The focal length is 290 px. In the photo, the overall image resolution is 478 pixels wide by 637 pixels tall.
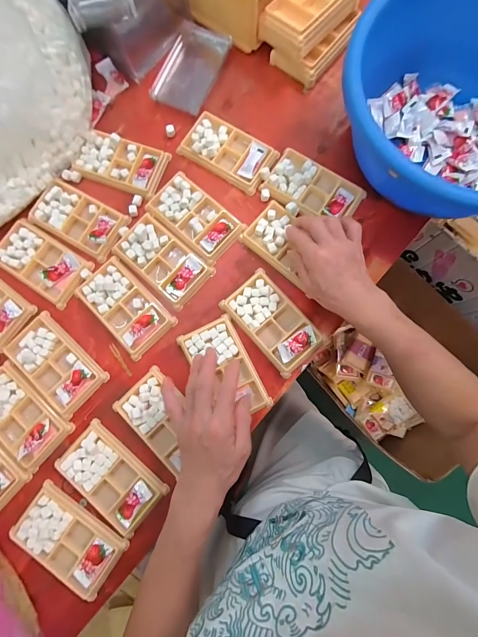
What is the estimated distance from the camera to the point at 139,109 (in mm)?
474

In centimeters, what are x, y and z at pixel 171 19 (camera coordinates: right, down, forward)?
(-11.5, -50.9, 50.8)

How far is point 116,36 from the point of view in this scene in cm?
43.0

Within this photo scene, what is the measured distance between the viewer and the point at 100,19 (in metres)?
0.399

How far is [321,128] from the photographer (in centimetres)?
45.8

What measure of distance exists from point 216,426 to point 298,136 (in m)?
0.445

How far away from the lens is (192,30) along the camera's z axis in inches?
19.48

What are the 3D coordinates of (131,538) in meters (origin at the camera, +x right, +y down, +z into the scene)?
(-0.140, 0.287, 0.375)

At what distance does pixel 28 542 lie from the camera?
368 millimetres

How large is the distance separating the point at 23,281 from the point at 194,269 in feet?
0.843

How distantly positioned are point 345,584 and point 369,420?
0.627 meters

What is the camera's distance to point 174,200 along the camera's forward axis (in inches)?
17.20

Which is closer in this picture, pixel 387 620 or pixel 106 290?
pixel 387 620

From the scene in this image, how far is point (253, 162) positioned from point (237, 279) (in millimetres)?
177

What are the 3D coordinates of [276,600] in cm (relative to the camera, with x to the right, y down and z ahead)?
(3.1, 23.2, 23.5)

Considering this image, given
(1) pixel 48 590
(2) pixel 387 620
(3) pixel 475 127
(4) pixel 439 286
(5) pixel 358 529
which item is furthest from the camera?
(4) pixel 439 286

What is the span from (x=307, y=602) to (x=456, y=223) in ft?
2.207

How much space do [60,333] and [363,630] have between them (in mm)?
447

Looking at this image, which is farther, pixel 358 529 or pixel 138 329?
pixel 138 329

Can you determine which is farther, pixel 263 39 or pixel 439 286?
pixel 439 286

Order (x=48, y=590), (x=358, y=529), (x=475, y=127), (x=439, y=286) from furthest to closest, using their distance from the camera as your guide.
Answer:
(x=439, y=286) > (x=475, y=127) > (x=48, y=590) > (x=358, y=529)

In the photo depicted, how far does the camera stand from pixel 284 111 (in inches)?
18.58

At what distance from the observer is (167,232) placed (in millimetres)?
431
